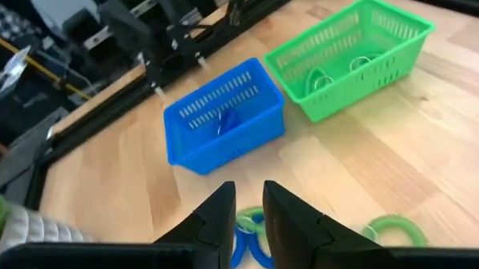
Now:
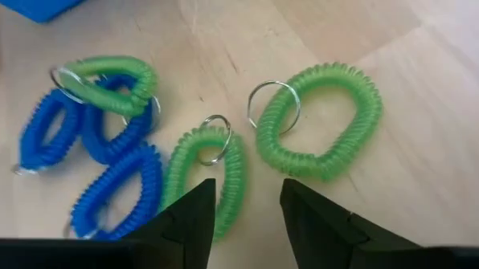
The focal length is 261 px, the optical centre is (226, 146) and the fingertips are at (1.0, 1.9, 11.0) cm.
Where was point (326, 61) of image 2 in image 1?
[390, 211]
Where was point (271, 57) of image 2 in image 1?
[355, 206]
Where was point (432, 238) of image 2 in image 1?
out of view
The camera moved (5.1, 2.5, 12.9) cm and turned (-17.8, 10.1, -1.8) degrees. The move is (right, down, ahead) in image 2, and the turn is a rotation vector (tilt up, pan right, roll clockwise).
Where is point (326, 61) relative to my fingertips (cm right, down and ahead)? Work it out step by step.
In image 1: (390, 211)
Lens distortion: small
With the camera's turn undone = (390, 211) rotated by (17.8, -10.1, 1.8) degrees = (327, 130)
Disparity in y = 130 − 61 = 69 px
Pixels from centre = 130 − 146 = -16 px
Depth = (focal length × move down − pixels from centre × move ahead) ÷ disparity = (261 × 2.5 − (-16) × 12.9) ÷ 69 = (652.5 − (-206.4)) ÷ 69 = 858.9 ÷ 69 = 12.4 cm
Right of the camera = (x − centre x) × depth ÷ focal length = (326 − 226) × 12.4 ÷ 261 = 4.8 cm
Down from the camera = (y − centre y) × depth ÷ focal length = (61 − 146) × 12.4 ÷ 261 = -4.0 cm
Offset = (right, down, depth) − fingertips = (4.8, -4.0, 12.4) − (1.0, 1.9, 11.0) = (3.8, -5.9, 1.4) cm
Between the fingers? no
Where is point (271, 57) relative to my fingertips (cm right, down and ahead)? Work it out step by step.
In image 1: (355, 206)
Lens distortion: small
With the camera's turn undone = (355, 206) rotated by (17.8, -10.1, 1.8) degrees = (299, 125)
Disparity in y = 125 − 57 = 68 px
Pixels from centre = 125 − 146 = -21 px
Depth = (focal length × move down − pixels from centre × move ahead) ÷ disparity = (261 × 2.5 − (-21) × 12.9) ÷ 68 = (652.5 − (-270.9)) ÷ 68 = 923.4 ÷ 68 = 13.6 cm
Right of the camera = (x − centre x) × depth ÷ focal length = (271 − 226) × 13.6 ÷ 261 = 2.3 cm
Down from the camera = (y − centre y) × depth ÷ focal length = (57 − 146) × 13.6 ÷ 261 = -4.6 cm
Offset = (right, down, depth) − fingertips = (2.3, -4.6, 13.6) − (1.0, 1.9, 11.0) = (1.3, -6.5, 2.6) cm
Between the fingers? no
